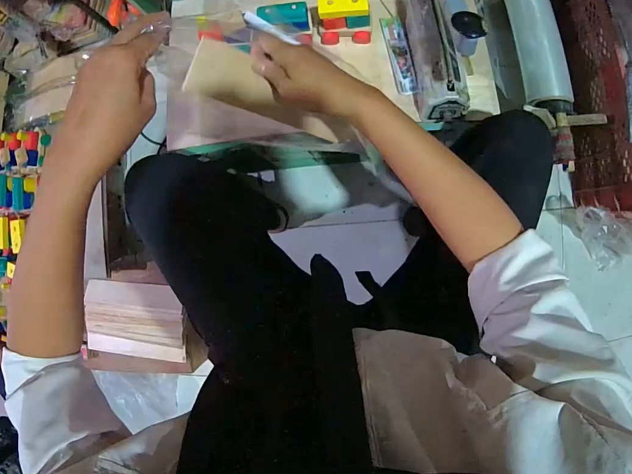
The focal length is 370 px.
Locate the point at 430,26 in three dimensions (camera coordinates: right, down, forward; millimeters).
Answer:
(185, -334, 506)

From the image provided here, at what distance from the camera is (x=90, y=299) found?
863 millimetres

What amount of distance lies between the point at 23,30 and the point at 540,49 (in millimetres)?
1090

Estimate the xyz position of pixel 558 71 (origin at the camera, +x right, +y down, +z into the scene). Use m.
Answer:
(0.514, -0.348, 0.609)

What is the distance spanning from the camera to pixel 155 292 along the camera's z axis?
84.1cm

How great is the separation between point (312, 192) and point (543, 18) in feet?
2.336

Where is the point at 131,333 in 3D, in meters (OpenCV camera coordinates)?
(-0.453, 0.236, 0.818)

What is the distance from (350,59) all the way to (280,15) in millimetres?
144

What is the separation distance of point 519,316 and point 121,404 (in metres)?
0.995

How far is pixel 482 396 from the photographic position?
197 millimetres

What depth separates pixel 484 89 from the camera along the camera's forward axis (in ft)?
1.858

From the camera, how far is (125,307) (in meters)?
0.842

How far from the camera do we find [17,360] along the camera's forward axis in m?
0.229

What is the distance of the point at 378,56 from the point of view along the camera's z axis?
58.8 cm

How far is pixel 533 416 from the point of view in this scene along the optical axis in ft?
0.544

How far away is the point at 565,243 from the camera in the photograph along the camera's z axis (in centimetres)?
86.1
